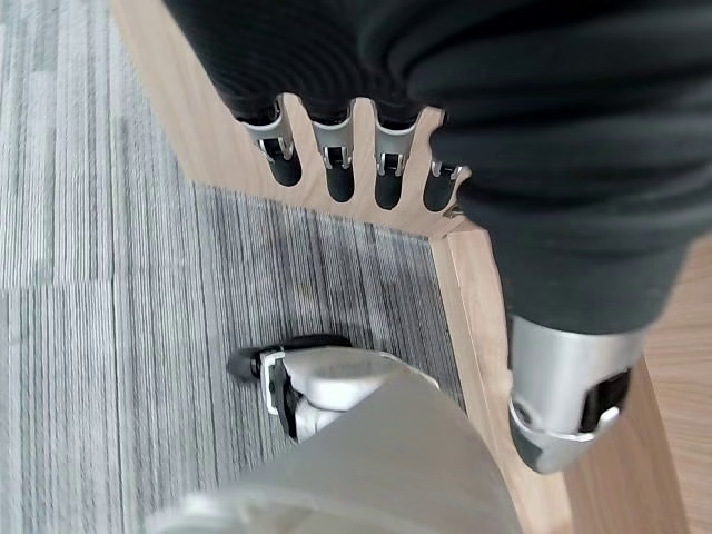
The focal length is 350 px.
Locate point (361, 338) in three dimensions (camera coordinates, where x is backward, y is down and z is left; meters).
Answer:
(-0.578, 0.087, 0.006)

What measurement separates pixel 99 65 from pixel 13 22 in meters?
0.16

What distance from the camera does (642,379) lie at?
1.995ft

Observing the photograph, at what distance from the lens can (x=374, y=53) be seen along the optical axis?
2.38 inches

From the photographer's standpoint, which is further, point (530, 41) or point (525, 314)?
point (525, 314)

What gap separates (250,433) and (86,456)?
0.674 ft

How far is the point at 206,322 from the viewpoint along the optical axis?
524 mm

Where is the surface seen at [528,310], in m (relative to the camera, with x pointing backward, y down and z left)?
(-0.065, 0.005, -0.031)

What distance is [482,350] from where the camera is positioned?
1.847ft

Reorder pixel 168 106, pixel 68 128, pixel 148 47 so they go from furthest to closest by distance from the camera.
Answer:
pixel 68 128 → pixel 168 106 → pixel 148 47

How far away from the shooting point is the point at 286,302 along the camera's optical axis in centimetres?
55.9

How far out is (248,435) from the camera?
0.51 meters

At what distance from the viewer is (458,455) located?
0.16m

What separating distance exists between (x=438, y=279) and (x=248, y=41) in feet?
1.91

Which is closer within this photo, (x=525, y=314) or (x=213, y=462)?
(x=525, y=314)

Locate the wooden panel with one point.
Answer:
[223,146]

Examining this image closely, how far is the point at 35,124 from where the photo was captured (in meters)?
0.52

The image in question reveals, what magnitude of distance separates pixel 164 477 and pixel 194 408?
0.09 m
